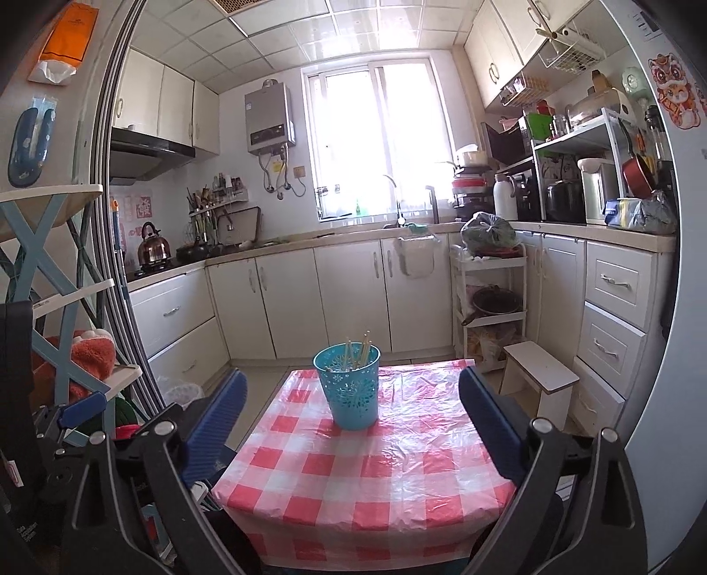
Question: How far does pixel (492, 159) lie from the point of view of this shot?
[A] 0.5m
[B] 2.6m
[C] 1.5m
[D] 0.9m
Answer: C

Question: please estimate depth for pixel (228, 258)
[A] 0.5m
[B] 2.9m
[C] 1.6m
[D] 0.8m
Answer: C

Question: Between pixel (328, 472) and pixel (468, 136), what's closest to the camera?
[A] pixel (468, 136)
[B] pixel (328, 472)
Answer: B

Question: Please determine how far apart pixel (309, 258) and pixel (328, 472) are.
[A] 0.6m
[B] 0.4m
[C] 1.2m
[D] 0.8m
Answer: C

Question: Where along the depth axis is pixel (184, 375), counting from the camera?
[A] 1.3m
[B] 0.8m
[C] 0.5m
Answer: A

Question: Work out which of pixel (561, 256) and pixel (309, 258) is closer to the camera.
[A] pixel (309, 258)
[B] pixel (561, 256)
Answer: B

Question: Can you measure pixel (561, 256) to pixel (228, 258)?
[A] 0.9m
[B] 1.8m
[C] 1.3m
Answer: B

